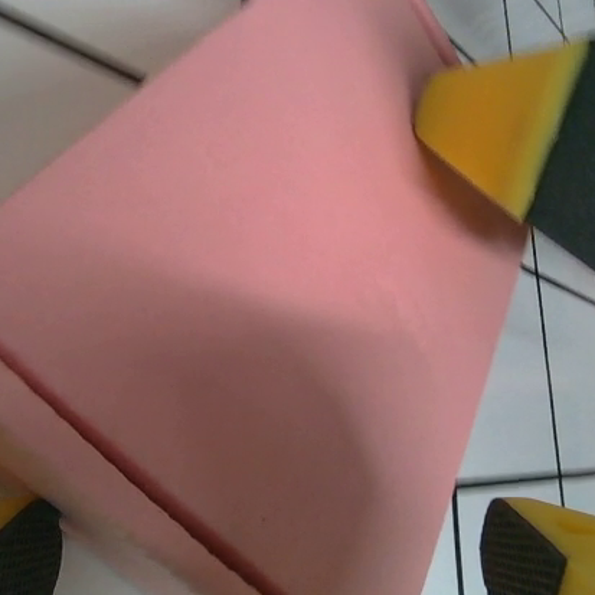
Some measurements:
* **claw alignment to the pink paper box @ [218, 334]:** left by 0.8 cm, up by 2.9 cm
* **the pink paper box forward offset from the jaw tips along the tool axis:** 1.1 cm
